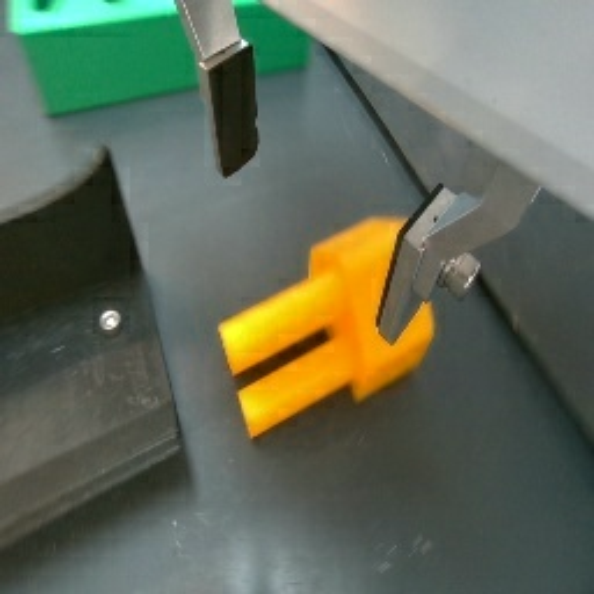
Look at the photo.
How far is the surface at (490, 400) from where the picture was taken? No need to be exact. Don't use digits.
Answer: Eight inches.
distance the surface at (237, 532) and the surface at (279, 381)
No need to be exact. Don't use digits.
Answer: Two inches.
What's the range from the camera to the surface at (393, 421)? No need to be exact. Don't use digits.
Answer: Eight inches.
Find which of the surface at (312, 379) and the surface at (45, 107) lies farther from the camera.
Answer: The surface at (45, 107).
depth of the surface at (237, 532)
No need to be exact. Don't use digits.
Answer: Seven inches.
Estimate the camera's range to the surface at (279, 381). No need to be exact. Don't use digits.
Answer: Seven inches.
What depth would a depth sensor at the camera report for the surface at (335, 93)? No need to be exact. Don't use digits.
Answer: Thirteen inches.
